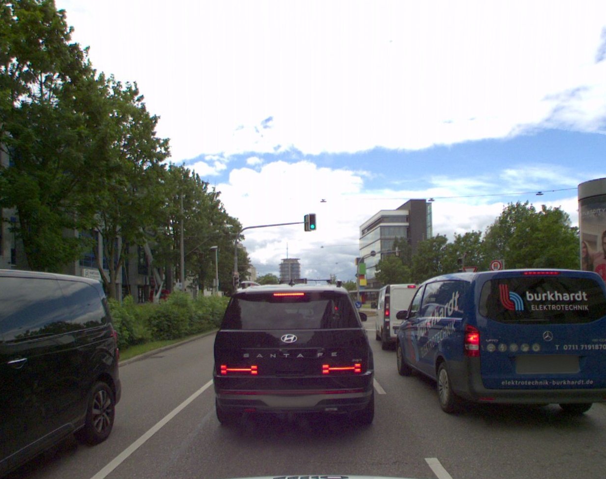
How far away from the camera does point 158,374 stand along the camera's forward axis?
10072mm

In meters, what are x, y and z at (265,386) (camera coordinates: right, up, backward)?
(-0.40, -1.54, -4.89)

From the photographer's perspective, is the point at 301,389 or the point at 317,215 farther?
the point at 317,215

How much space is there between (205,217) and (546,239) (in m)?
31.8

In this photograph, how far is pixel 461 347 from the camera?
5.57 m

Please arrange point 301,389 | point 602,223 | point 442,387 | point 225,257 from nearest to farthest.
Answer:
point 301,389, point 442,387, point 602,223, point 225,257

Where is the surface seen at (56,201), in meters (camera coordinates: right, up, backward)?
(-11.25, 1.67, -22.02)

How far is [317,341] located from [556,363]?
9.42 feet

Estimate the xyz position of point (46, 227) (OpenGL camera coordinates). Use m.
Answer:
(-10.35, 0.40, -19.38)

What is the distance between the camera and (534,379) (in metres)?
5.31

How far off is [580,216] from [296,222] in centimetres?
1688

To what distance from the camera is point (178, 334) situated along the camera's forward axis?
18.3 metres

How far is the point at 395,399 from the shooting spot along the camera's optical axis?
6.80 metres

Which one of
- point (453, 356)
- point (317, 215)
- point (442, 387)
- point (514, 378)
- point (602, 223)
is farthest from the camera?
point (317, 215)

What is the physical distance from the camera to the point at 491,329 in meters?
5.42

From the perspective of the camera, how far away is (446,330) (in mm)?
6158

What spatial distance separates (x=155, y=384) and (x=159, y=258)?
114 feet

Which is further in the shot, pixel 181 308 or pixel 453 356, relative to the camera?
pixel 181 308

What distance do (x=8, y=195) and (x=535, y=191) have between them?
1454 inches

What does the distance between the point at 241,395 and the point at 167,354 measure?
10.2 m

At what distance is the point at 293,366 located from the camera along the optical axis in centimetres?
489

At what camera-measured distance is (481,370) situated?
17.5 ft
